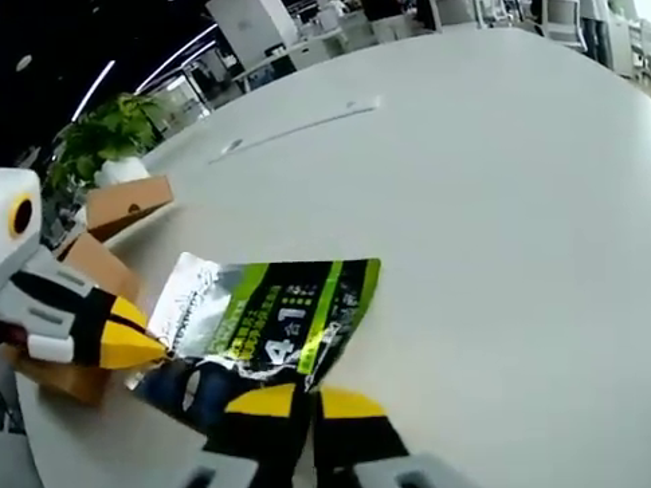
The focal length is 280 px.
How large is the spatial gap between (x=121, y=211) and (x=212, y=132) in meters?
0.498

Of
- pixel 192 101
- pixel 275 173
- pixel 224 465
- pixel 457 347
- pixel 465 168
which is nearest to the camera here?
pixel 224 465

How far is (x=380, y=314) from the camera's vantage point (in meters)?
0.136

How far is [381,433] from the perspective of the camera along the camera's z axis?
0.071 m

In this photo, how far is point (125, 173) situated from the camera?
0.626 m

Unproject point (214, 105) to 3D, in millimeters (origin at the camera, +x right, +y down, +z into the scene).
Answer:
(-2350, -3042, 5251)

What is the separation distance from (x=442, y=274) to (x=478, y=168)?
0.313ft

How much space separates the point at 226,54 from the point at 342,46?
10.891 feet

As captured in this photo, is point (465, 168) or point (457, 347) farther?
point (465, 168)

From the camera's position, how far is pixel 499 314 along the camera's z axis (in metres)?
0.108

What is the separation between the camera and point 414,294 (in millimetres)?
135

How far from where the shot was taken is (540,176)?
148 millimetres

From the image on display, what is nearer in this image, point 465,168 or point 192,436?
point 192,436

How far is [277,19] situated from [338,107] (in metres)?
5.413

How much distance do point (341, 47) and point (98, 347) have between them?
3.514 meters

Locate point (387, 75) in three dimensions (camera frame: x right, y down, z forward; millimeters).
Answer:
(110, -289, 416)

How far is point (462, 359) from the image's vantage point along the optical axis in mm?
103

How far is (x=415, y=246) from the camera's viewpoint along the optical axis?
0.156m

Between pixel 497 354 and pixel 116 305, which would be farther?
pixel 116 305

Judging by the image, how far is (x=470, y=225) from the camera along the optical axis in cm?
14.9

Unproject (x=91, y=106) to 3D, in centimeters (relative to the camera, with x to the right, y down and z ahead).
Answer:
(-483.2, -300.7, 390.1)

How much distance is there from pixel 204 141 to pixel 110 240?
0.335 meters

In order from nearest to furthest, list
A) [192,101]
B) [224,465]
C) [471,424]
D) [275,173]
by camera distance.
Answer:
1. [224,465]
2. [471,424]
3. [275,173]
4. [192,101]
